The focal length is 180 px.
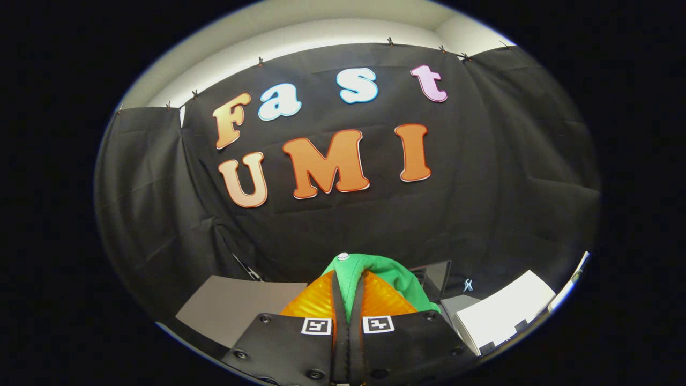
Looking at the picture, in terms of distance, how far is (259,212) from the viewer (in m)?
0.902

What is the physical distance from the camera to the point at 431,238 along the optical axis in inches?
35.40

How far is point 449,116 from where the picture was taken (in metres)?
0.720

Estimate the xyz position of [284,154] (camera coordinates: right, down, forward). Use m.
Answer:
(-0.307, -0.259, 0.806)

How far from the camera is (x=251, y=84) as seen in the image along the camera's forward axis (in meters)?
0.699

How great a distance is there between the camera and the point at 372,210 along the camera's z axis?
866 millimetres

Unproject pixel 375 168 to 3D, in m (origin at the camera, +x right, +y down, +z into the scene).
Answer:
(0.134, -0.174, 0.809)

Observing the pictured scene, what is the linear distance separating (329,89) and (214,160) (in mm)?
809

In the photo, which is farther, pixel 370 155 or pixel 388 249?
pixel 388 249

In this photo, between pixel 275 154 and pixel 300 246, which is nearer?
pixel 275 154

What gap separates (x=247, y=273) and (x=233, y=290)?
80.3cm

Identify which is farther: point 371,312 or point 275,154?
point 275,154

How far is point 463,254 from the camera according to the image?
3.010 feet

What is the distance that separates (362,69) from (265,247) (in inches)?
52.35

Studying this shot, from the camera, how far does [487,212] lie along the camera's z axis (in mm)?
825

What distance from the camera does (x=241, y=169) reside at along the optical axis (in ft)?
2.727

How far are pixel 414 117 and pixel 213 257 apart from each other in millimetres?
1524

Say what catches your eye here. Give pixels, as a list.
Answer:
- green garment (394,279)
